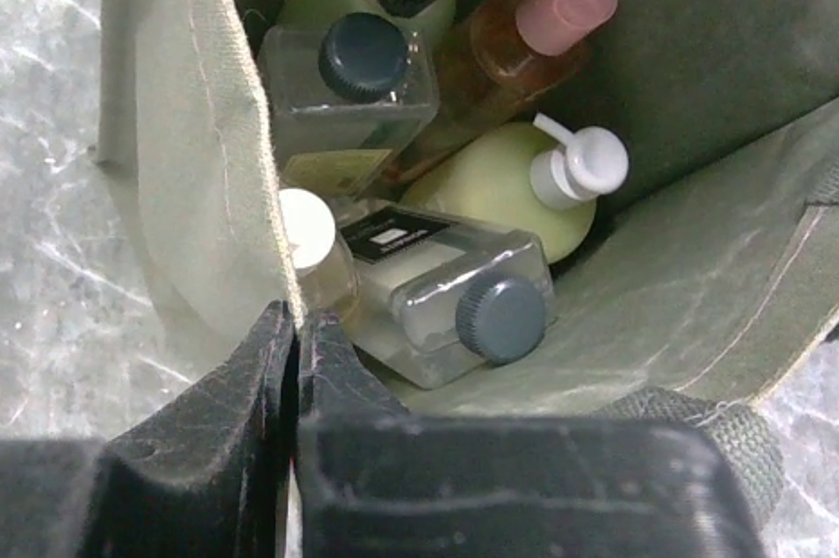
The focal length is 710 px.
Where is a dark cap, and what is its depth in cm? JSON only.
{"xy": [362, 62], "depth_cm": 27.9}
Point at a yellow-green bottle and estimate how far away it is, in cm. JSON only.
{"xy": [535, 175], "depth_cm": 33.6}
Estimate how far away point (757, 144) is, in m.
0.283
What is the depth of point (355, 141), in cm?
31.6
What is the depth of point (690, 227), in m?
0.274
